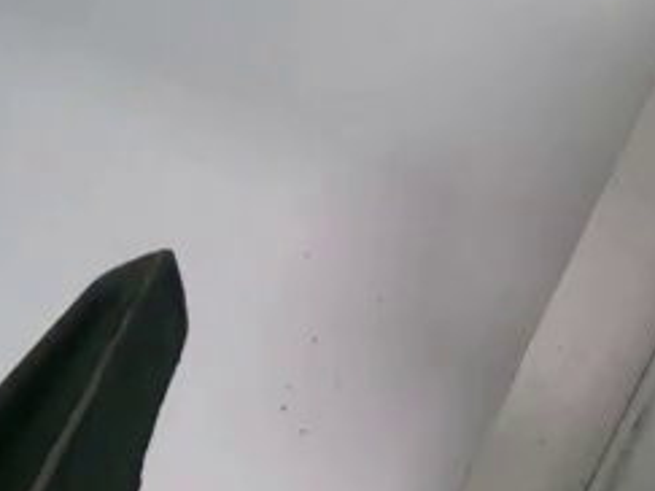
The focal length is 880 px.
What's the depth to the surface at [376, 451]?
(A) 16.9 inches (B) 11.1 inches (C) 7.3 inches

B

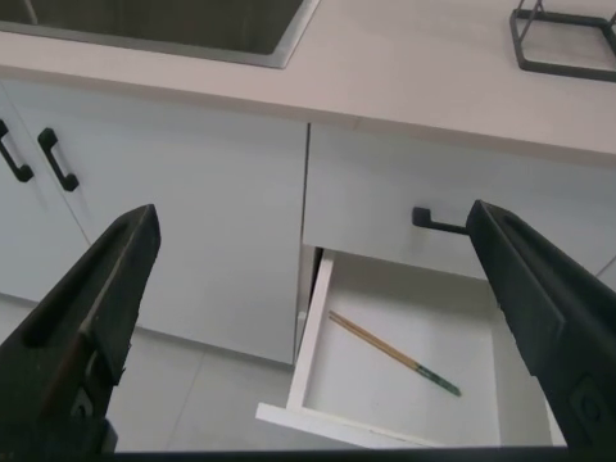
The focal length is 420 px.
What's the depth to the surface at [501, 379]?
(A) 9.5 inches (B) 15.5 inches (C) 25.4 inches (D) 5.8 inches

C

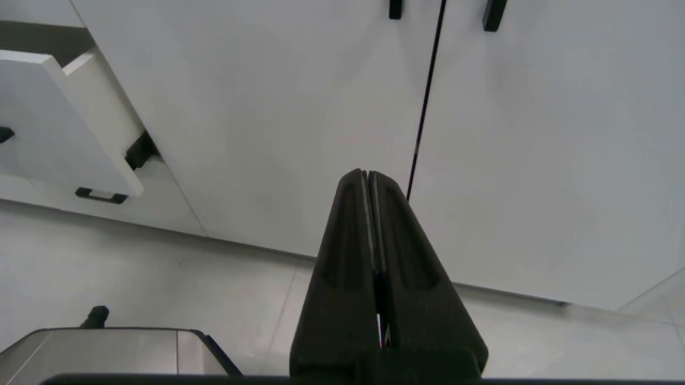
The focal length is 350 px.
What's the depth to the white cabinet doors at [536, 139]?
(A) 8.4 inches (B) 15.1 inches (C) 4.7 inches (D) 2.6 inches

B

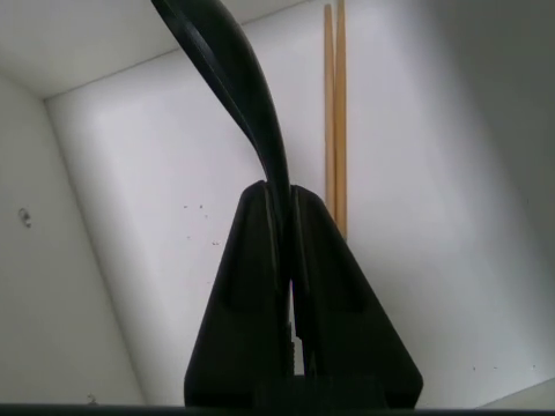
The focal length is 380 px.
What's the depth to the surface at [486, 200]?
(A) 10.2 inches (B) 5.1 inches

A

